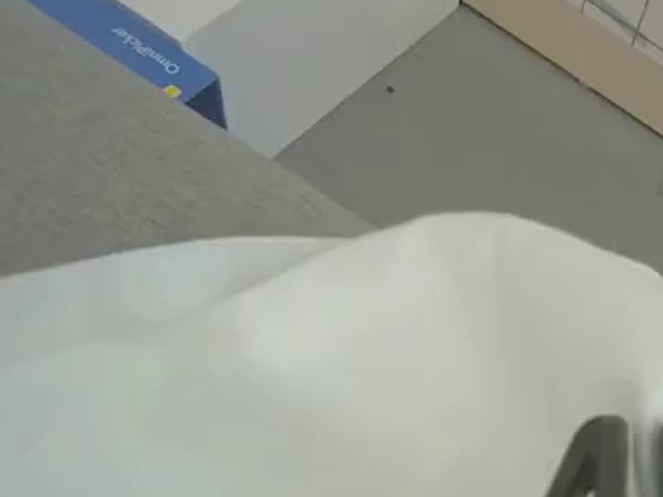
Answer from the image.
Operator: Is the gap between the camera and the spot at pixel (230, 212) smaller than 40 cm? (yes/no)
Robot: Yes
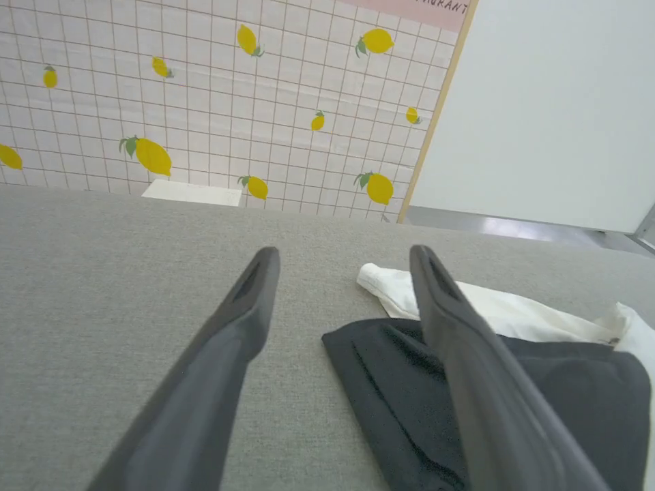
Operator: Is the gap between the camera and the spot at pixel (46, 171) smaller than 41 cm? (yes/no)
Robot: No
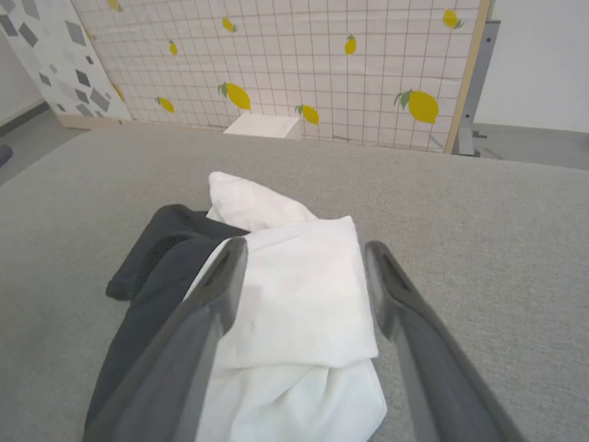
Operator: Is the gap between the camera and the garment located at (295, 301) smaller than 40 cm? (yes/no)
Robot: Yes
